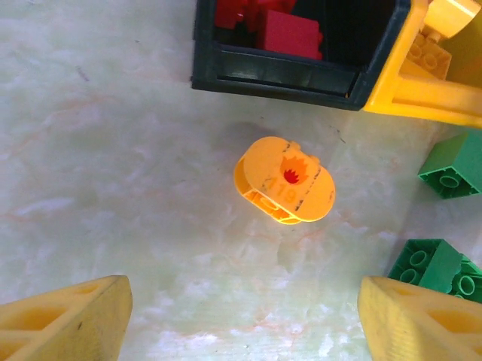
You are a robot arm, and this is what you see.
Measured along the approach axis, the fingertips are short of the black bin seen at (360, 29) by 6.1 in.
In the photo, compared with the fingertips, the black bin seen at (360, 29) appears higher.
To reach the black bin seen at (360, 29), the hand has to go right.
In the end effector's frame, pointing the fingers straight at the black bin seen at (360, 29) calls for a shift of 3.0 in to the right and 2.5 in up.
